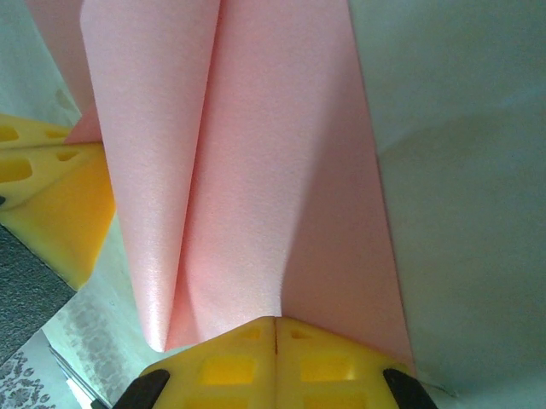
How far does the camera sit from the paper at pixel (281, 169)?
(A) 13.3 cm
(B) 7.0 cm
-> B
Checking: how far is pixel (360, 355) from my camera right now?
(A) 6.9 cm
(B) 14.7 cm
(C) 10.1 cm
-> A
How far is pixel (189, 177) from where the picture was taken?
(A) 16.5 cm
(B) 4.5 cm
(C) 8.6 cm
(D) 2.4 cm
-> C
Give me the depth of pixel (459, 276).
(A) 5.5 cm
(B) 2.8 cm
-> A
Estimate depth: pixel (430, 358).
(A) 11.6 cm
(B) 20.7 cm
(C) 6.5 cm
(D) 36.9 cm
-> C
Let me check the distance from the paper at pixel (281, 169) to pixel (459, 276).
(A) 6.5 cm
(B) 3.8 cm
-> B
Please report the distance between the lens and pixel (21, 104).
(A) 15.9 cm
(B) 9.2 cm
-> A
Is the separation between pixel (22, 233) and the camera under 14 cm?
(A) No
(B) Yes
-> B
